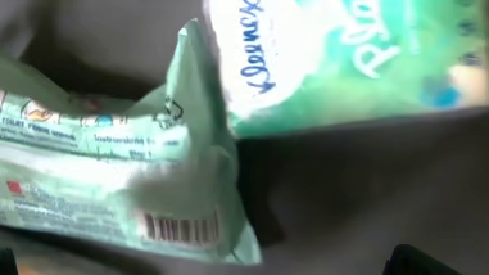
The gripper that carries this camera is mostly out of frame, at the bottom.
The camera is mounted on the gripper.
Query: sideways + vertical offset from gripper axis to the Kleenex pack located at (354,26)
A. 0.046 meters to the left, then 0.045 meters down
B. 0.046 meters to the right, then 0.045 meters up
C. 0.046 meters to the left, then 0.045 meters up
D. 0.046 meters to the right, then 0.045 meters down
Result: B
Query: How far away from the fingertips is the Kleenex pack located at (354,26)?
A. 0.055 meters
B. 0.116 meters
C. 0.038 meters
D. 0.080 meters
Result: D
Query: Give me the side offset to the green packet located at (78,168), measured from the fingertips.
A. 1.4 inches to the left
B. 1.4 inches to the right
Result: A
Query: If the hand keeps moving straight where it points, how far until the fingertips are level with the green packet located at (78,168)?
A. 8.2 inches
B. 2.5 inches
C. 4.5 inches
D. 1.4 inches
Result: D
